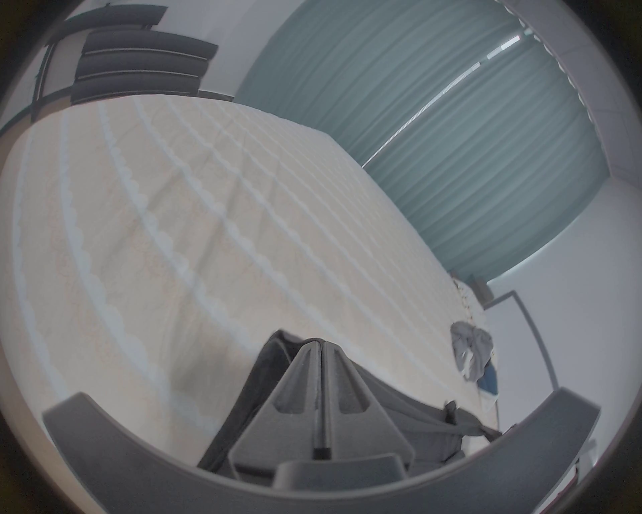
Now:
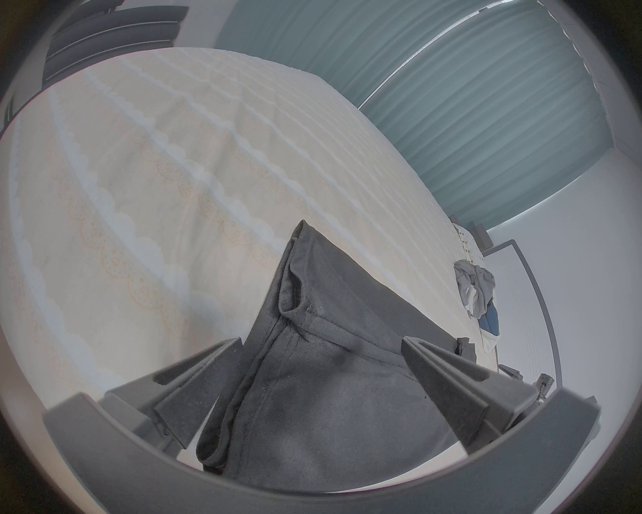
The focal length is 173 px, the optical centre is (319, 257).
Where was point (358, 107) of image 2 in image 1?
[362, 166]
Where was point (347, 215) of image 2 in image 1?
[332, 304]
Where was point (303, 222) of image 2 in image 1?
[280, 323]
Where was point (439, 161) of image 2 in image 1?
[439, 216]
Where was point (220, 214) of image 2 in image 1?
[200, 316]
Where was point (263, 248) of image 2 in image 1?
[238, 351]
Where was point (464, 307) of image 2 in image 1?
[460, 373]
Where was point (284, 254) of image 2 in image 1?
[258, 357]
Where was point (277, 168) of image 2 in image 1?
[263, 258]
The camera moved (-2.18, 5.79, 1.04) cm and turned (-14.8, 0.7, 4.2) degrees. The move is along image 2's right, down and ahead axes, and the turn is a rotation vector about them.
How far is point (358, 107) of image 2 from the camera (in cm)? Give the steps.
Same point in image 1: (362, 166)
Lens distortion: too large to triangulate
Estimated depth ≈ 108.9 cm
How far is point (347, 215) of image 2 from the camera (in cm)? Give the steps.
Same point in image 1: (332, 304)
Lens distortion: small
Corrected for the turn = (332, 304) rotated by (14.8, -0.7, -4.2) degrees = (331, 257)
Parallax in y = 257 − 215 = 42 px
Pixels from centre = 257 − 257 = 0 px
Depth = (focal length × move down − pixels from centre × move ahead) / parallax = (173 × 5.79 − 0 × 1.04) / 42 = (1001.67 − 0) / 42 = 1001.67 / 42 = 23.8 cm
